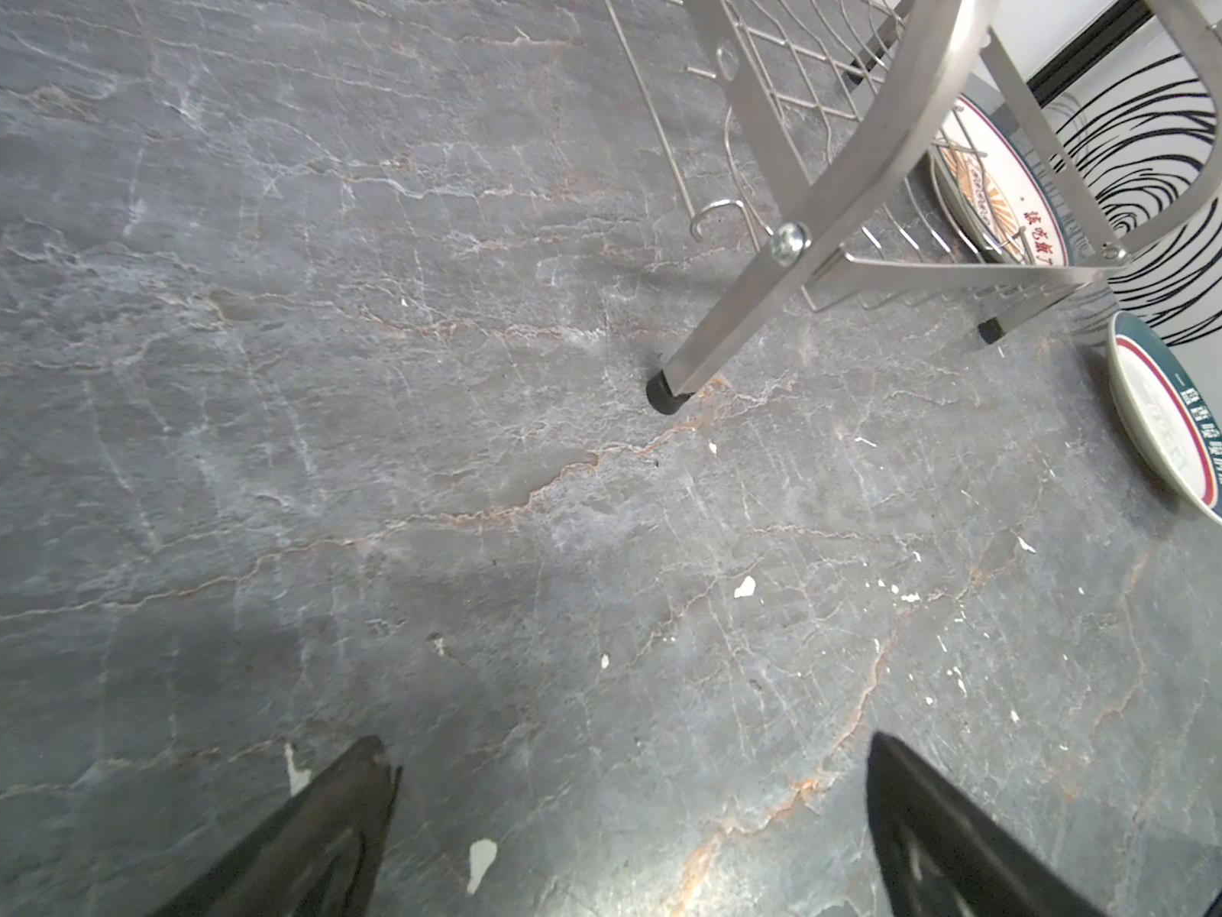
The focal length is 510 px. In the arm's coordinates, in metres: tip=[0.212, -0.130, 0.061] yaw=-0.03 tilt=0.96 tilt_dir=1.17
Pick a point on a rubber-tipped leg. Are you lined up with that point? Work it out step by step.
Rubber-tipped leg: at (669, 403)
Where the gripper would land, going straight down: (527, 742)
Error right in the picture ≈ 0.049 m
Error up in the picture ≈ 0.111 m
Picture right, in the arm's axes = (cos(yaw), sin(yaw)) = (cos(-0.03), sin(-0.03)) = (1.000, -0.030)
Picture up, in the arm's axes = (-sin(yaw), cos(yaw)) = (0.030, 1.000)
Move = error right * picture right + error up * picture up = 0.049 * (1.000, -0.030) + 0.111 * (0.030, 1.000) = (0.052, 0.110) m
New position = tip + move = (0.212, -0.130) + (0.052, 0.110) = (0.264, -0.020) m
Length of the move = sqrt(0.052^2 + 0.110^2) = 0.122 m
Lined up (within 0.02 m)? 0.122 >= 0.02, so no
